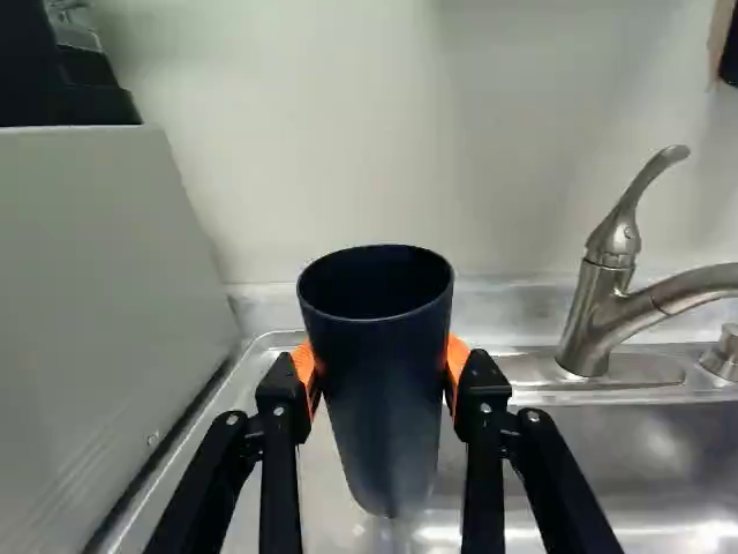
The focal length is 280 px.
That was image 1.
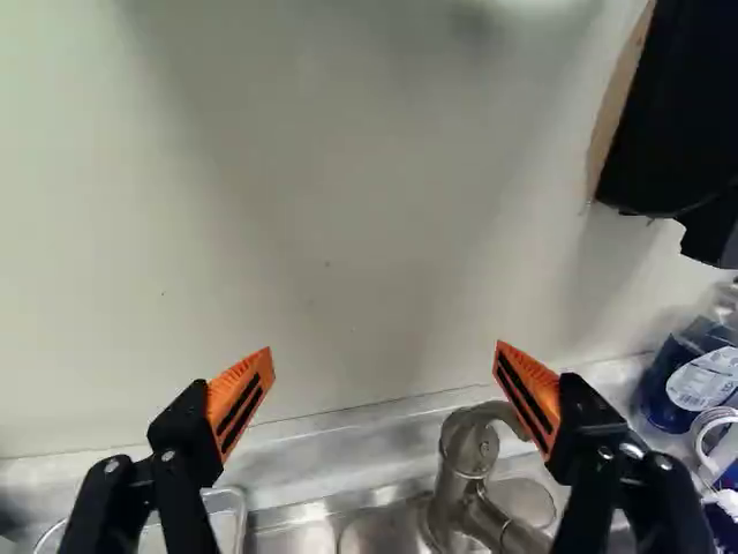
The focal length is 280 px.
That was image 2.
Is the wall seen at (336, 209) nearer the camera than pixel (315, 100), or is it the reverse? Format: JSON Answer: {"estimate": "pixel (315, 100)"}
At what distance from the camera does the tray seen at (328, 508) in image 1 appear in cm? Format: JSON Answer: {"estimate_cm": 25.1}
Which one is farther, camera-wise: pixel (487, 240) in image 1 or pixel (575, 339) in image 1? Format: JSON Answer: {"estimate": "pixel (487, 240) in image 1"}
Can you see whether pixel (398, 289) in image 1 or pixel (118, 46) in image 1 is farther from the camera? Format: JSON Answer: {"estimate": "pixel (118, 46) in image 1"}
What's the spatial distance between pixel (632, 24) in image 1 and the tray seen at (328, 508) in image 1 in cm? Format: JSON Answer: {"estimate_cm": 58.2}
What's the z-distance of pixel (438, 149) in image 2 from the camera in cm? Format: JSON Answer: {"estimate_cm": 20.5}
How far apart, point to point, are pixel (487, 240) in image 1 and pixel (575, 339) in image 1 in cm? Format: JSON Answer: {"estimate_cm": 16.9}
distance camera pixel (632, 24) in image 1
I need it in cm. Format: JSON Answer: {"estimate_cm": 28.0}
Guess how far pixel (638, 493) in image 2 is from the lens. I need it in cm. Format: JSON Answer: {"estimate_cm": 9.8}
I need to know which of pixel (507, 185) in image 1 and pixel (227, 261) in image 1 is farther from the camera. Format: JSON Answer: {"estimate": "pixel (227, 261) in image 1"}
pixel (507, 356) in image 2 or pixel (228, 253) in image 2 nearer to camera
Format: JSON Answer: {"estimate": "pixel (507, 356) in image 2"}
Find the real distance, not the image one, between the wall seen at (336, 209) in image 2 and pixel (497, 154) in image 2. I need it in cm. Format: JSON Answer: {"estimate_cm": 13.3}
